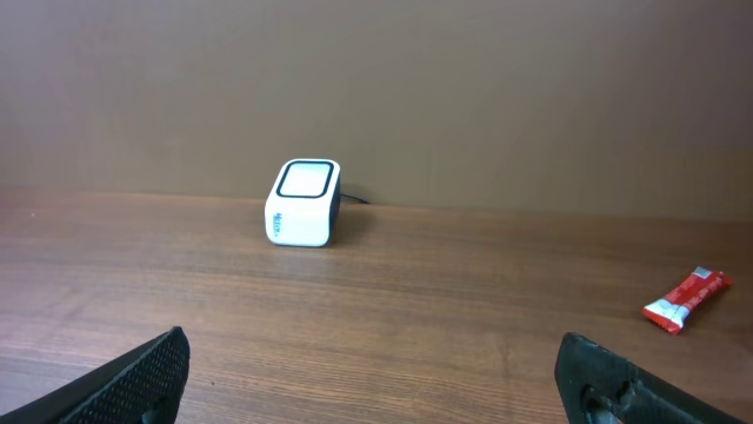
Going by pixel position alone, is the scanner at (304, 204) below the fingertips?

no

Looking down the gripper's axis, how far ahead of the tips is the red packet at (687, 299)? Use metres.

0.25 metres

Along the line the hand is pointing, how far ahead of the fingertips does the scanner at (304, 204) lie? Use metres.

0.39 metres

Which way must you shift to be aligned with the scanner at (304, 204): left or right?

left

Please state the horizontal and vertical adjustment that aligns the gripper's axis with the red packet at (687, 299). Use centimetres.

32 centimetres to the right and 17 centimetres down

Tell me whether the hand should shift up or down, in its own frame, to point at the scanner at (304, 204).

down

